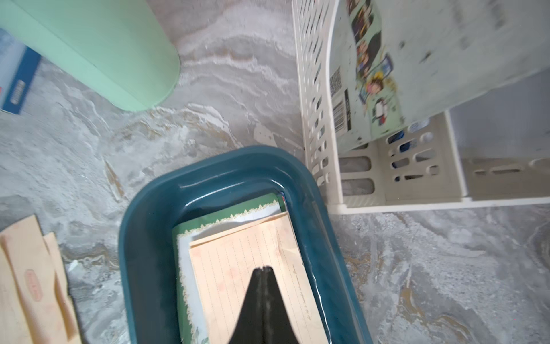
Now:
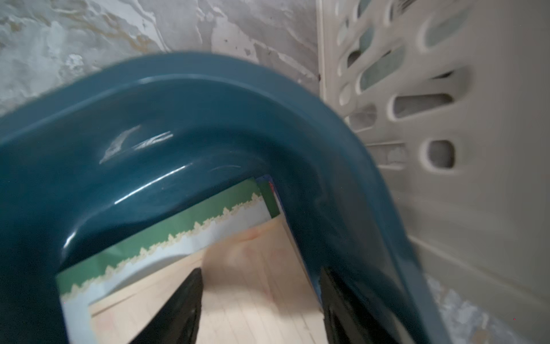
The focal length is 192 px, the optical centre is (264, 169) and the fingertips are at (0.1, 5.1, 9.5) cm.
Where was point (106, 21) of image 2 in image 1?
[207, 125]
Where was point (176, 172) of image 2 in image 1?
[235, 185]
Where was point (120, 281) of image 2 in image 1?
[206, 232]
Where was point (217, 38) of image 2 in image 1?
[256, 132]
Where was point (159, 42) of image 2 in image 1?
[230, 133]
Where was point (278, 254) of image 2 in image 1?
[284, 230]
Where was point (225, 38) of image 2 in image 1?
[260, 132]
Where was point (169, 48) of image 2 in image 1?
[234, 136]
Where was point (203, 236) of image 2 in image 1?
[248, 217]
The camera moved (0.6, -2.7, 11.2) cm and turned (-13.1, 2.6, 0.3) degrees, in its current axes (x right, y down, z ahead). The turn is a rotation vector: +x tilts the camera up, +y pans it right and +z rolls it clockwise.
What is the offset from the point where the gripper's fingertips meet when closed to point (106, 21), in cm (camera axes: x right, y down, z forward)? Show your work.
Same point in image 1: (207, 125)
Lens distortion: small
Corrected for the turn = (207, 125) rotated by (13.1, -2.6, -0.3) degrees = (192, 75)
Disparity in x = 192 - 106 = 86 px
Pixels from centre = 192 - 264 = -72 px
Depth = (focal length × move right - pixels from centre × move ahead) / disparity = (192 × 0.6 - (-72) × 11.2) / 86 = (115.2 - (-806.4)) / 86 = 921.6 / 86 = 10.7 cm
Right of the camera ≈ -8.8 cm
Down from the camera ≈ -7.7 cm
From the fingertips = (right, down, depth) - fingertips = (-8.8, -7.7, 10.7) - (0.1, 5.1, 9.5) = (-8.9, -12.8, 1.2) cm
Between the fingers? no
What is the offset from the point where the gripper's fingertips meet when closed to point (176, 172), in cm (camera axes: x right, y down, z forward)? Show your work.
Same point in image 1: (235, 185)
Lens distortion: small
Corrected for the turn = (235, 185) rotated by (13.1, -2.6, -0.3) degrees = (226, 141)
Disparity in x = 226 - 176 = 50 px
Pixels from centre = 226 - 264 = -38 px
Depth = (focal length × move right - pixels from centre × move ahead) / disparity = (192 × 0.6 - (-38) × 11.2) / 50 = (115.2 - (-425.6)) / 50 = 540.8 / 50 = 10.8 cm
Right of the camera = (x - centre x) × depth / focal length = (176 - 264) × 10.8 / 192 = -5.0 cm
Down from the camera = (y - centre y) × depth / focal length = (172 - 169) × 10.8 / 192 = 0.2 cm
From the fingertips = (right, down, depth) - fingertips = (-5.0, 0.2, 10.8) - (0.1, 5.1, 9.5) = (-5.1, -4.9, 1.3) cm
Between the fingers? no
